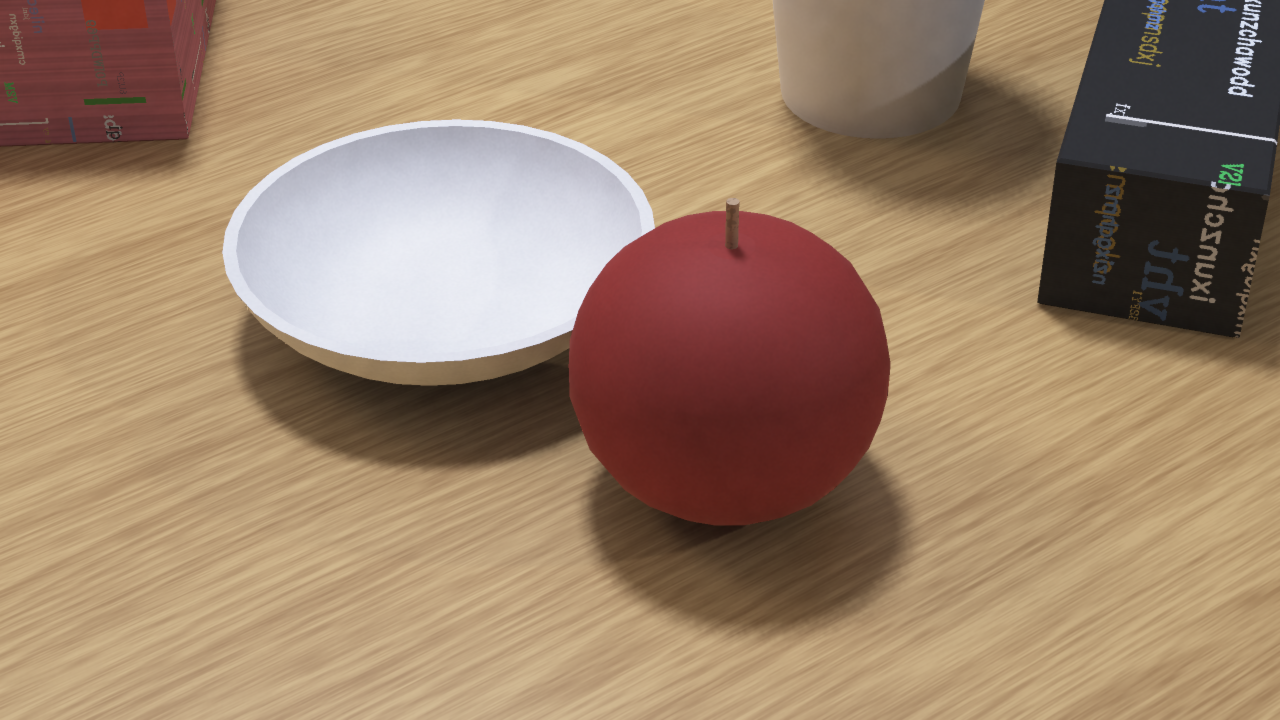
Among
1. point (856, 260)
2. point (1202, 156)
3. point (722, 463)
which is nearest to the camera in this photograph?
point (722, 463)

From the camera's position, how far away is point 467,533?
425 millimetres

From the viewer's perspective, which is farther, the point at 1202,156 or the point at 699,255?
the point at 1202,156

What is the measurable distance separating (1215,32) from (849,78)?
9.1cm

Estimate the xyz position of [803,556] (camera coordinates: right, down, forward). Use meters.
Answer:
(0.033, 0.039, 0.419)

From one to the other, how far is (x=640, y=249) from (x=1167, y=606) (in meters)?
0.124

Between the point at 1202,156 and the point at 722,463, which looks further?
the point at 1202,156

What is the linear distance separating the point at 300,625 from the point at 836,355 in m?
0.116

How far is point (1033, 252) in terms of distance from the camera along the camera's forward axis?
504 millimetres

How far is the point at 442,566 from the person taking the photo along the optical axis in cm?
41.7

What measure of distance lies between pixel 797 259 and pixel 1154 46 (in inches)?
5.86

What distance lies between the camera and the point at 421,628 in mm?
404

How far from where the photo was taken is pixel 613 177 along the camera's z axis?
491 mm

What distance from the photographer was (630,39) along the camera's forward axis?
1.930ft

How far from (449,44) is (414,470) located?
0.184m

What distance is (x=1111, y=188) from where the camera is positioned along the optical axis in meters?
0.462

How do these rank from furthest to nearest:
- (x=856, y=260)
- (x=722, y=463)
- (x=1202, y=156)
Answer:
(x=856, y=260), (x=1202, y=156), (x=722, y=463)

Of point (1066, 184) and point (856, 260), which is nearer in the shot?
point (1066, 184)

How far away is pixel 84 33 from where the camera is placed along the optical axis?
525 millimetres

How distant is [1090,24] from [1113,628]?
0.801 feet

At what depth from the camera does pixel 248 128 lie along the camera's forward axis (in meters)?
0.551

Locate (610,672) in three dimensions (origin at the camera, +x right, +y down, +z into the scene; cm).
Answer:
(-0.6, 5.9, 39.4)

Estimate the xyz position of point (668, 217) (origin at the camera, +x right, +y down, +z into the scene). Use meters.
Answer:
(0.007, -0.035, 0.517)
